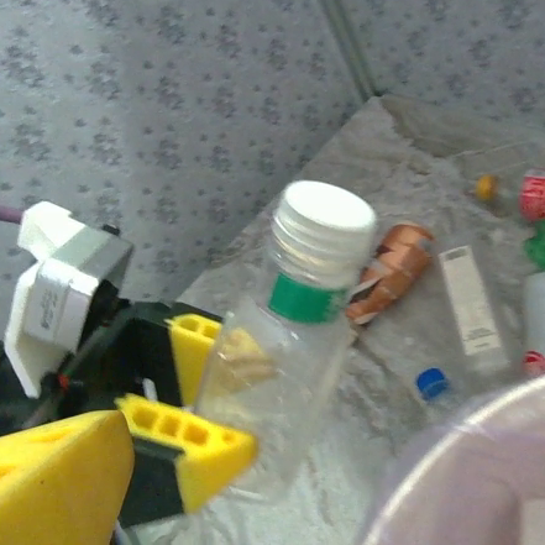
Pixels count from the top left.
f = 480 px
With x set to the white cap at (325, 218)'s center column, would img[:, x:] contain the blue cap at (431, 382)'s center? Format: JSON
Answer:
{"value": "yes"}
If the blue cap at (431, 382) were dragged vertically to the bottom of the photo, would the bottom-left quarter contain it? Format: JSON
Answer:
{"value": "no"}
Scrolling through this picture from its upper end, which of the blue cap at (431, 382) or the white cap at (325, 218) do you come across first? Format: JSON
Answer:
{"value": "the white cap"}
